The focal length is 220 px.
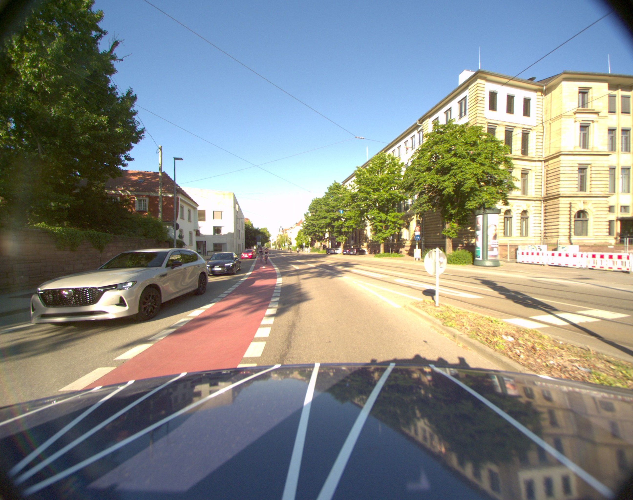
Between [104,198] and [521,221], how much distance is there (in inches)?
1687

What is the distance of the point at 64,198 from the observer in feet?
42.3

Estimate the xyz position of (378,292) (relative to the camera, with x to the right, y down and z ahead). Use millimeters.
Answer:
(2215, 1457, 8109)

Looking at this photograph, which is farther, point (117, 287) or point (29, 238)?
point (29, 238)

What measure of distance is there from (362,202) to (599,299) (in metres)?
24.5

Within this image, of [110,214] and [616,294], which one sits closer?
[616,294]

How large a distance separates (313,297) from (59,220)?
1658 cm

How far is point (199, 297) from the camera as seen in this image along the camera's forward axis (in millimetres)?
7797

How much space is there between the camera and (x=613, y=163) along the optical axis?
24.7m

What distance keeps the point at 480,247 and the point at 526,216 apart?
14555mm

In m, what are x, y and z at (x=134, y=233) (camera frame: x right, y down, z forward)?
(-15.26, -1.59, 18.50)

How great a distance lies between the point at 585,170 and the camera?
79.4ft

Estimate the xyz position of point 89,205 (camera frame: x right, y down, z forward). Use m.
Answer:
(-14.15, -2.89, 13.76)

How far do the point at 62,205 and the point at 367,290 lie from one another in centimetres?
1625

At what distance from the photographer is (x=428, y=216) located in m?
30.1

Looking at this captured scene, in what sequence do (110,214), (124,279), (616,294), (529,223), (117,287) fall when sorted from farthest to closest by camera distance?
(529,223), (110,214), (616,294), (124,279), (117,287)

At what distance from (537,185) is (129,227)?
3990cm

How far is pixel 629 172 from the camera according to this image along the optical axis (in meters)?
24.8

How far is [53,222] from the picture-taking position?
12811mm

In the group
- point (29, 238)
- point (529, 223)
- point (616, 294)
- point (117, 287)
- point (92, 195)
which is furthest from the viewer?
point (529, 223)

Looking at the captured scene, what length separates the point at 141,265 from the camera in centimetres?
668

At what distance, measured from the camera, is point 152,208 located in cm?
2479

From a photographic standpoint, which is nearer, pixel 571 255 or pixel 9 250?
pixel 9 250
